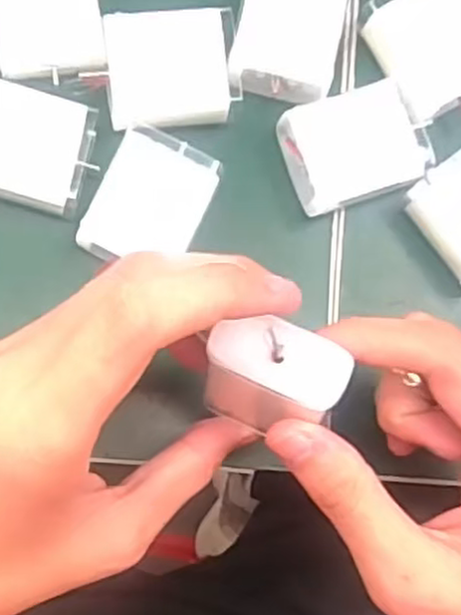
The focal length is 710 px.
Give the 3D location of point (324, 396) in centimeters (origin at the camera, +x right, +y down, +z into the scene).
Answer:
(2.7, 2.7, 21.3)

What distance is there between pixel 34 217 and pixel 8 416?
13.1 centimetres

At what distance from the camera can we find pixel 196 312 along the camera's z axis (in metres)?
0.18

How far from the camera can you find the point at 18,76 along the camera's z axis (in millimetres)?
288

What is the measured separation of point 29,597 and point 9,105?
0.604 feet

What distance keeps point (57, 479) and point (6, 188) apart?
14.3 cm

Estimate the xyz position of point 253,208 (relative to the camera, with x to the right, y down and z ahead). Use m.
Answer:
(0.008, -0.039, 0.311)

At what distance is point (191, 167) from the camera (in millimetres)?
290

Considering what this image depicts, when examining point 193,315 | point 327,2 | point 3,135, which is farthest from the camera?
point 327,2

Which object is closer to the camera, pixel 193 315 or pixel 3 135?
pixel 193 315

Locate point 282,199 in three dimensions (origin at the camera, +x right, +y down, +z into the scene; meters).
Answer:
(0.020, -0.043, 0.312)

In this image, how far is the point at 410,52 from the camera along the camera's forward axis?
12.68 inches

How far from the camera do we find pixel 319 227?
0.31 metres

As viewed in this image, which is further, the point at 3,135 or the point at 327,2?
the point at 327,2

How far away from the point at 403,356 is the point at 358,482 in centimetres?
4.0

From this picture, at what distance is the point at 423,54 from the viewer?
0.32m

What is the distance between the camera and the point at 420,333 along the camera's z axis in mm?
222

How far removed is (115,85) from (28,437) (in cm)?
16.5

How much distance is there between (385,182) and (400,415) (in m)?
0.11

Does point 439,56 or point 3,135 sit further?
point 439,56

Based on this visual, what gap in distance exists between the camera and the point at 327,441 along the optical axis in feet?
0.73

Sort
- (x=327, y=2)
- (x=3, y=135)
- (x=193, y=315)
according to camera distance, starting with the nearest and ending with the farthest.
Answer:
1. (x=193, y=315)
2. (x=3, y=135)
3. (x=327, y=2)

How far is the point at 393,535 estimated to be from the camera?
0.712 feet
